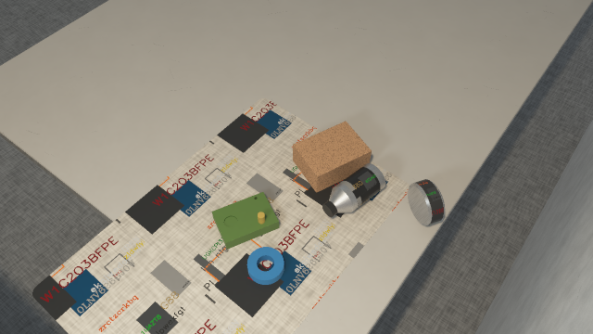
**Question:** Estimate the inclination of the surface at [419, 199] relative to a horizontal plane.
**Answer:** about 89°

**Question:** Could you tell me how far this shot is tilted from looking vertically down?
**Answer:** about 37°

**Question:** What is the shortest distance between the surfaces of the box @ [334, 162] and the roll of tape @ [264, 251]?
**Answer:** about 16.0 cm

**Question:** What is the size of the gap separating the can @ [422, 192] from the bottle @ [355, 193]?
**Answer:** about 4.5 cm

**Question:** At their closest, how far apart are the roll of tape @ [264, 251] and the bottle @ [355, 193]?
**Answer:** about 12.3 cm

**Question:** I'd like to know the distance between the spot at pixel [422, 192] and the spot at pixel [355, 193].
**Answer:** about 12.6 cm

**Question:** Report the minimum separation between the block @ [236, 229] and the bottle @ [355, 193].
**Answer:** about 9.0 cm

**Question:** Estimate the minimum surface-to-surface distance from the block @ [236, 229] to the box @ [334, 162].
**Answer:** about 10.0 cm

